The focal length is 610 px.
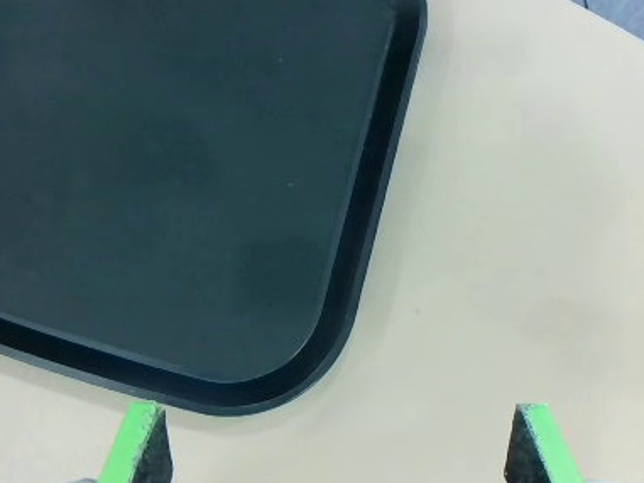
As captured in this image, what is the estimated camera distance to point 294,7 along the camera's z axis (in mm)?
300

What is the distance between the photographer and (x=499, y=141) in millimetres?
321

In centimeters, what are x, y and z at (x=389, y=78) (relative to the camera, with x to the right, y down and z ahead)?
(3.4, -8.4, 30.5)

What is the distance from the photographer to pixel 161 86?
28.5 centimetres

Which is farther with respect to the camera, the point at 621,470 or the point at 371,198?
the point at 621,470

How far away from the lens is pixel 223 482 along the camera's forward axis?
0.281 m

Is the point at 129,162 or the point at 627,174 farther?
the point at 627,174

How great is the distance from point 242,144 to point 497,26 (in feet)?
0.534

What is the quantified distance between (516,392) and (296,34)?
8.77 inches

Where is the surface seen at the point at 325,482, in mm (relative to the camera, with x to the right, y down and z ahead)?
(1, 121, 290)

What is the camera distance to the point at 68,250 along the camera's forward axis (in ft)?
0.890

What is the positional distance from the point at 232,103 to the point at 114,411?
0.159m

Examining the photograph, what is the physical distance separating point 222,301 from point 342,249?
0.063 metres

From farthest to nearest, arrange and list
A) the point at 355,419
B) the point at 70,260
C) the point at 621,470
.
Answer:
the point at 621,470, the point at 355,419, the point at 70,260

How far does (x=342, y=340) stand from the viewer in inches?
11.04

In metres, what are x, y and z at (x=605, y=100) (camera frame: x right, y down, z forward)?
(0.173, -0.086, 0.338)

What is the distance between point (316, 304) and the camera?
29.2 centimetres

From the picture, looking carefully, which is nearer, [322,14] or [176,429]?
[176,429]

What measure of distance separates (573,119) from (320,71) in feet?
0.500

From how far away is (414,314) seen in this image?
1.003ft

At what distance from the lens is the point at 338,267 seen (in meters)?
0.293

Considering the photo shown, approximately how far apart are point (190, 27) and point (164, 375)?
170 mm

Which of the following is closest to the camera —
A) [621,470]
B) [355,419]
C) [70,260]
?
[70,260]
